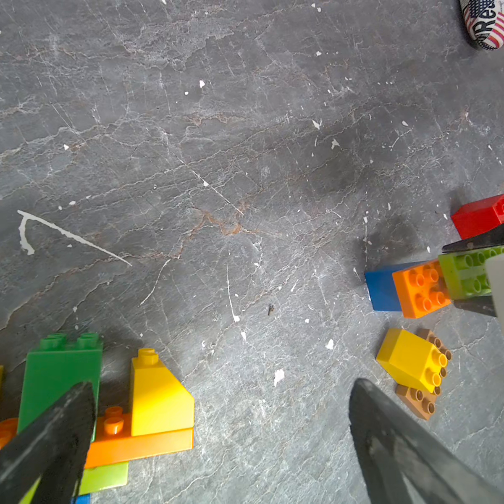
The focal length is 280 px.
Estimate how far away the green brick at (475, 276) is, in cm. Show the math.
Physical span ≈ 2.8 cm
Edge pixels: (472, 251), (478, 295)
Apparent span = √((478 − 472)² + (295 − 251)²) = 44 px
Depth = focal length × physical span ÷ apparent span = 280 × 2.8 ÷ 44 = 17.8 cm
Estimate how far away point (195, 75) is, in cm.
22.0
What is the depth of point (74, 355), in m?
0.131
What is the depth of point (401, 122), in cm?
30.5
